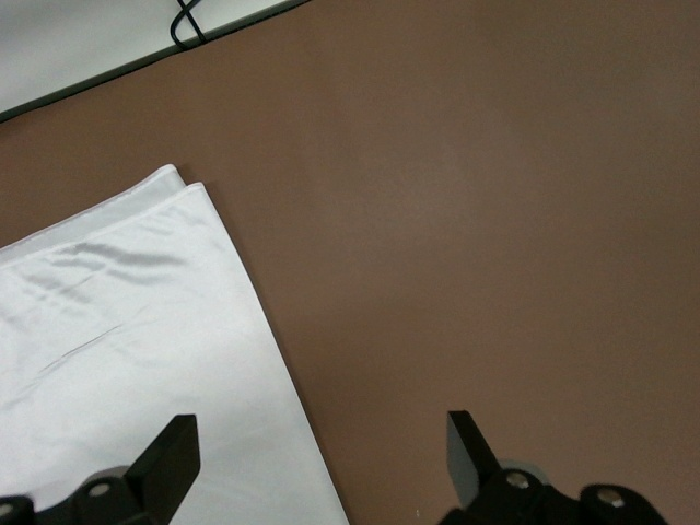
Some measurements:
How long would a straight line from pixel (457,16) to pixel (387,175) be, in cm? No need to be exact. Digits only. 23
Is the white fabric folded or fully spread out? Folded
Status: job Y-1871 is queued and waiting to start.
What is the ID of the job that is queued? The queued job's ID is Y-1871.
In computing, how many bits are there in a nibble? Four bits
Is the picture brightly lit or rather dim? Rather dim
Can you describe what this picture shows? A white cloth lies on a plain brown surface, with two black gripper fingers at the bottom and a pale, dark-edged area with a black cord at the top left.
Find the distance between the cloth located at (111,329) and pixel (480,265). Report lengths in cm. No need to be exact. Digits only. 52
